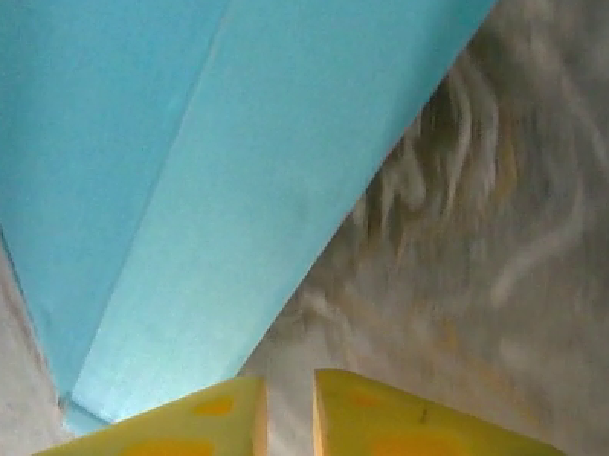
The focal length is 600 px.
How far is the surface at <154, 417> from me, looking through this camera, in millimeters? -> 77 millimeters
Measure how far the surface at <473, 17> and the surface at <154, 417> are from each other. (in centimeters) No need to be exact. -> 6 centimeters
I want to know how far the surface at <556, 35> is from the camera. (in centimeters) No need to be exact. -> 7 centimeters
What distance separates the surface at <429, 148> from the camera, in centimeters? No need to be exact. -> 9 centimeters
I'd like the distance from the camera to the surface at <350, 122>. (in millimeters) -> 74 millimeters
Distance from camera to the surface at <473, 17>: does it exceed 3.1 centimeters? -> yes
